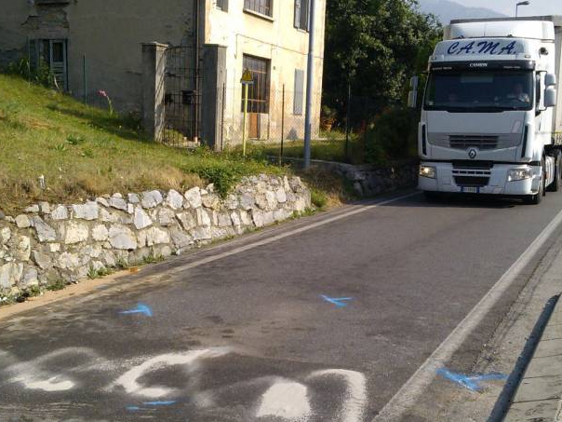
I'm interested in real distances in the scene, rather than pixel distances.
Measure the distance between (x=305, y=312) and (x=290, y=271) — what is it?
213 centimetres

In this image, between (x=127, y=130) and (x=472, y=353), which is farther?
(x=127, y=130)

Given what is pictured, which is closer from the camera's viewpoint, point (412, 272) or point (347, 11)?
point (412, 272)

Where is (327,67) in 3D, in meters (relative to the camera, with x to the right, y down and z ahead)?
(2.30, -7.10, 39.84)

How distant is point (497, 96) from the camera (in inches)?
690

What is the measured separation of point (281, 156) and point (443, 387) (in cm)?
1436

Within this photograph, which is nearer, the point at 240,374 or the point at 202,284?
the point at 240,374

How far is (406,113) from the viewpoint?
77.0ft

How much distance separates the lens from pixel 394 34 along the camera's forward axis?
1571 inches

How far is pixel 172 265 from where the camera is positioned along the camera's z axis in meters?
10.4

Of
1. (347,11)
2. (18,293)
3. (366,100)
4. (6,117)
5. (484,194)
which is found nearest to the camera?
(18,293)

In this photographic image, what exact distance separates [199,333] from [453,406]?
8.54 feet

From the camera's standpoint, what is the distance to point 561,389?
17.7ft

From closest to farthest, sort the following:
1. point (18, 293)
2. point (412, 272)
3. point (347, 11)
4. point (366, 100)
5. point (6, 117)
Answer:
point (18, 293) < point (412, 272) < point (6, 117) < point (366, 100) < point (347, 11)

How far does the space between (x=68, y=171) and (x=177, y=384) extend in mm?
5042

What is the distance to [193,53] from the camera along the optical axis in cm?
2037

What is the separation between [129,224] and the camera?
10497 millimetres

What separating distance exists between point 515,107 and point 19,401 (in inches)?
560

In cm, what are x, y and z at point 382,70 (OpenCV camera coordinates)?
(500, -687, 3923)

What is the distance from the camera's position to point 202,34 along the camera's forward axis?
23520 mm

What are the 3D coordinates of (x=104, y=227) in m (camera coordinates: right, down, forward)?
(-2.21, 0.21, 10.02)

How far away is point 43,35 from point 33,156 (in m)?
15.5

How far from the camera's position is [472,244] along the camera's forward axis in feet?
40.5
